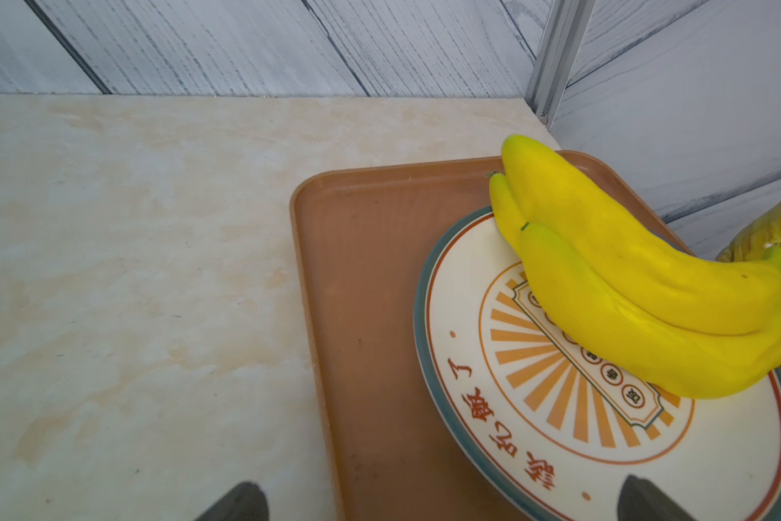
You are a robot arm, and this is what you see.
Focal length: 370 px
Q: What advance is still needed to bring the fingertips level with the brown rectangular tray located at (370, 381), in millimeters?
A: Still 76 millimeters.
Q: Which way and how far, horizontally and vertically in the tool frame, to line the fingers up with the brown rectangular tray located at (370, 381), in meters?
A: Move 0.038 meters to the left and 0.040 meters down.
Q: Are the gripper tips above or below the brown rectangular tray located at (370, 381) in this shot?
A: The gripper tips appear below the brown rectangular tray located at (370, 381) in the shot.
